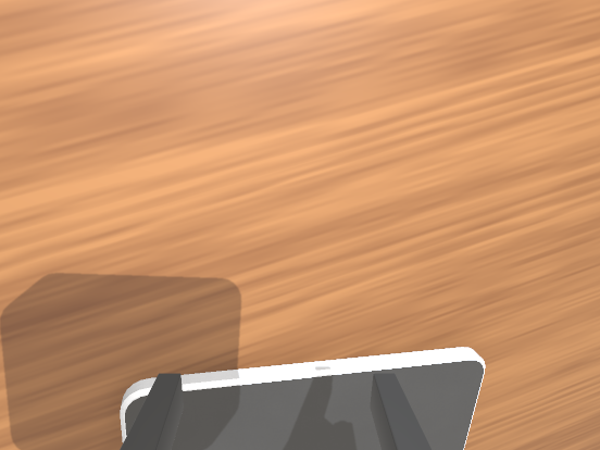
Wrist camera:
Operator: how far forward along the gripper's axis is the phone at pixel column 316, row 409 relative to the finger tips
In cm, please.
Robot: Looks like 4.0 centimetres.
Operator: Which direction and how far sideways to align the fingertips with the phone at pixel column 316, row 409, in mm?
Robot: Maybe 16 millimetres right.
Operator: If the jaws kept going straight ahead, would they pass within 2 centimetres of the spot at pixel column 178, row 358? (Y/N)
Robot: N.
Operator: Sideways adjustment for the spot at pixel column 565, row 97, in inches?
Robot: Maybe 4.4 inches right.
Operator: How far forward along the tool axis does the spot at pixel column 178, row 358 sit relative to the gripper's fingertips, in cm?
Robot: Around 3.8 centimetres to go.
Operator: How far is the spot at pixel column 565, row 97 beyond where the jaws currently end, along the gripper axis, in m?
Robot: 0.067 metres along the approach axis.
